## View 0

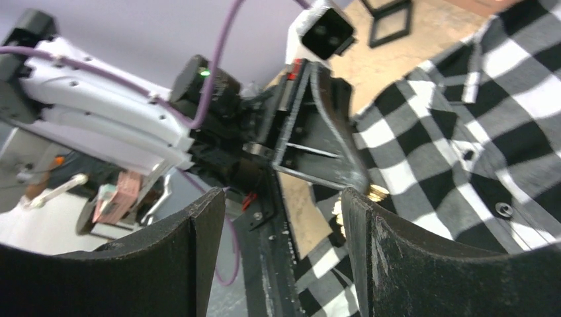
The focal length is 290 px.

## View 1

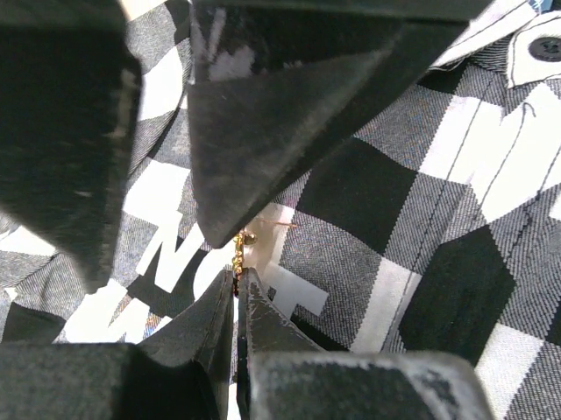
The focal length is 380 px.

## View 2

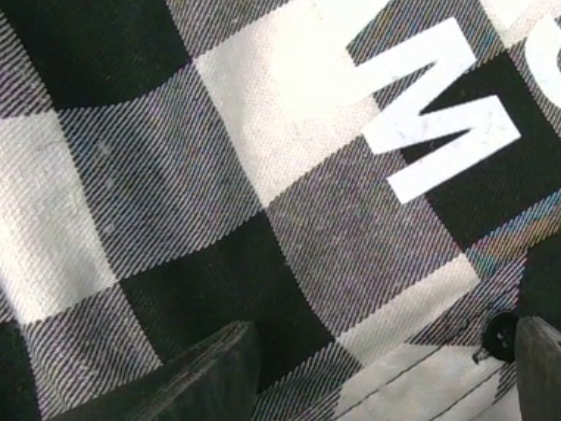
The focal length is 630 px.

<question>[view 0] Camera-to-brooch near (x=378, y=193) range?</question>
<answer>199 millimeters</answer>
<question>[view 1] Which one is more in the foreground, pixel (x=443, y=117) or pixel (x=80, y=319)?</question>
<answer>pixel (x=443, y=117)</answer>
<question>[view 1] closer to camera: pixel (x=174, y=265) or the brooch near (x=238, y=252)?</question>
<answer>the brooch near (x=238, y=252)</answer>
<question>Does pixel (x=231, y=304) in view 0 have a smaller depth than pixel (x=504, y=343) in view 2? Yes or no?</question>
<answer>no</answer>
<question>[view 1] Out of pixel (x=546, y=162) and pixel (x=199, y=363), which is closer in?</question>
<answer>pixel (x=199, y=363)</answer>
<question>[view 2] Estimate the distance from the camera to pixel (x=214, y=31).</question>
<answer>153 millimeters</answer>
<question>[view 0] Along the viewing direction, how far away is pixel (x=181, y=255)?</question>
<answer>87 millimeters</answer>
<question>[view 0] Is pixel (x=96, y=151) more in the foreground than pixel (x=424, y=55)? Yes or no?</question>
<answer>no</answer>
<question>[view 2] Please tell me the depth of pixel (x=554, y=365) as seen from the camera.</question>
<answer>103 millimeters</answer>
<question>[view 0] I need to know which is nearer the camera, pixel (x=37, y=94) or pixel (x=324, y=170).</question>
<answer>pixel (x=324, y=170)</answer>
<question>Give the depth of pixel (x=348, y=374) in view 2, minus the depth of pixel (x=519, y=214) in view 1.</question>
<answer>32 millimeters</answer>
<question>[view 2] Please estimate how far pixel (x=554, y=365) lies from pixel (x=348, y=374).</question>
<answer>62 millimeters</answer>
